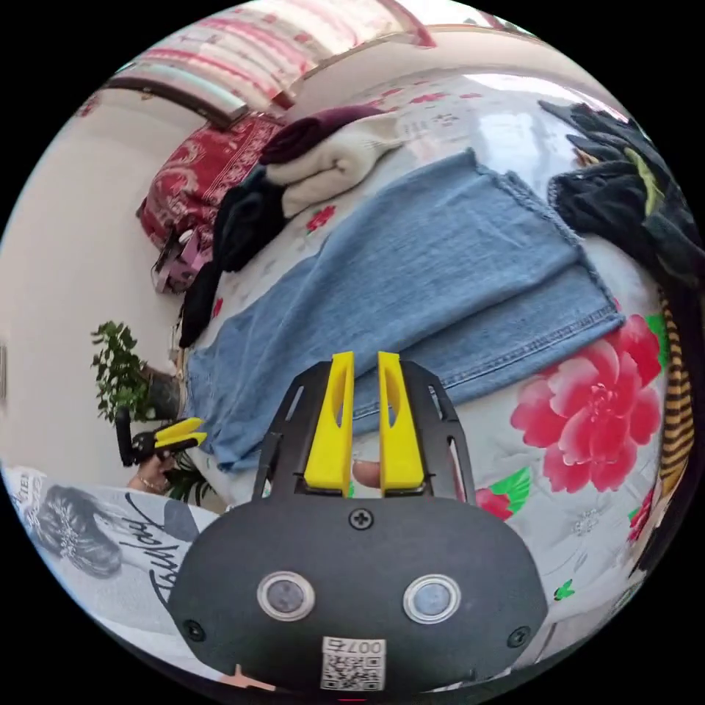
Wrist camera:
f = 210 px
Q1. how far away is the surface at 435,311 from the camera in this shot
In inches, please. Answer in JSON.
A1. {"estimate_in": 8.0}

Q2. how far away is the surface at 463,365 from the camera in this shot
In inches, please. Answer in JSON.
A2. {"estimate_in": 7.3}

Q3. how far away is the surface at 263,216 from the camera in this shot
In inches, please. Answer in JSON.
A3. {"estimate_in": 17.0}

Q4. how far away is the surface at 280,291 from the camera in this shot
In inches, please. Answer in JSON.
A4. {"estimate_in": 14.2}

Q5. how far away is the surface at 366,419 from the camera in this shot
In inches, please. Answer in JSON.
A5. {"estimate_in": 8.4}

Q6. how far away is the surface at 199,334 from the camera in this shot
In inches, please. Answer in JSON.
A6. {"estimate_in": 28.2}

